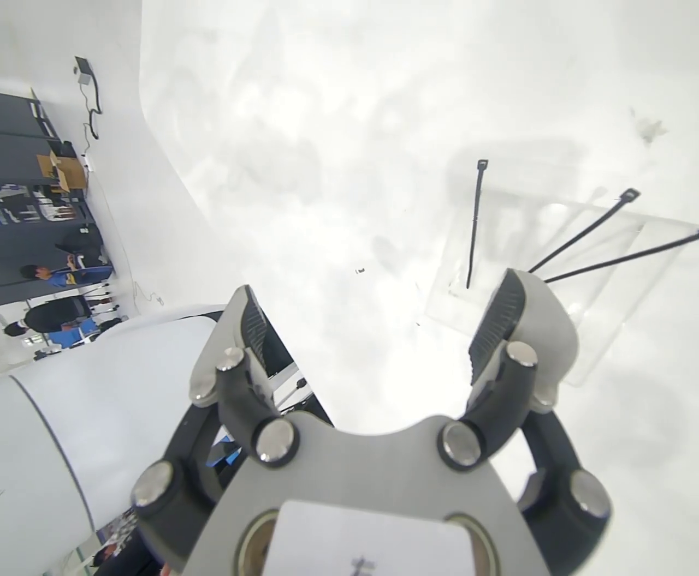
The distance from the camera to the spot at pixel <469, 58> is 15 centimetres.
The distance from the camera to the spot at pixel <90, 69> is 226 centimetres.
A string stretched from the spot at pixel <505, 217> to the spot at pixel <469, 58> would measure 10 centimetres.
The additional distance from the camera to the spot at pixel <126, 131>, beyond the spot at pixel <404, 217>, is 200 centimetres.
From where the picture was taken, the spot at pixel <117, 24> is about 175 centimetres away.
